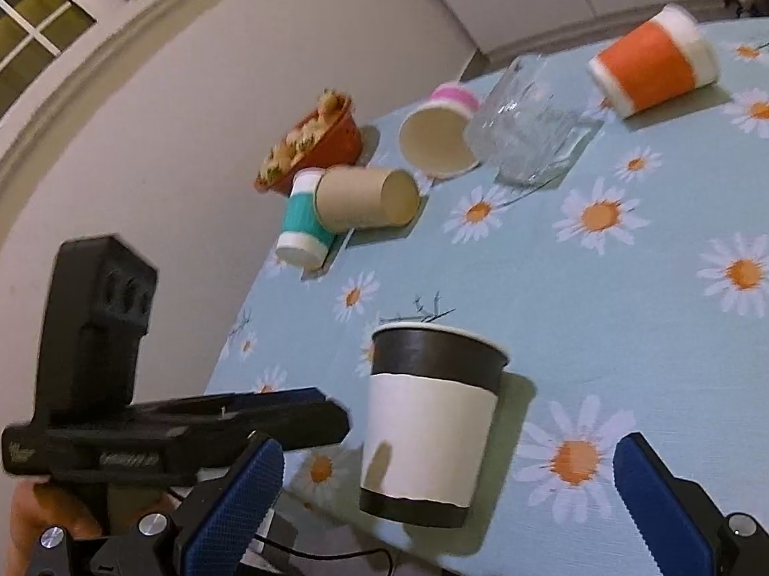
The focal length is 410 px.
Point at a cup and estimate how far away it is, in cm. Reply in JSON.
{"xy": [433, 384], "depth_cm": 18.1}
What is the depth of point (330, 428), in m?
0.159
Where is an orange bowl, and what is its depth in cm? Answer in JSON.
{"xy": [340, 144], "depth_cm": 48.5}
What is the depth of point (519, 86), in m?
0.263
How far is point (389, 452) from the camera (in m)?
0.179
